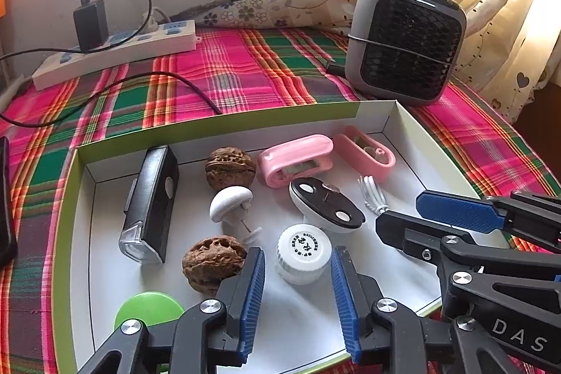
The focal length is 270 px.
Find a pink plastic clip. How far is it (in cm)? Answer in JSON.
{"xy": [302, 156], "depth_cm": 16.1}
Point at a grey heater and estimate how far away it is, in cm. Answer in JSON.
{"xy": [406, 34], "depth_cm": 21.3}
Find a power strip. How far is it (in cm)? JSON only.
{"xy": [176, 36], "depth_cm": 28.0}
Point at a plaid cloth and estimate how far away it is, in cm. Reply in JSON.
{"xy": [242, 66], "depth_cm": 28.3}
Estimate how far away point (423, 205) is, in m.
0.157
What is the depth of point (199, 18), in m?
0.353
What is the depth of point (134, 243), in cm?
10.7
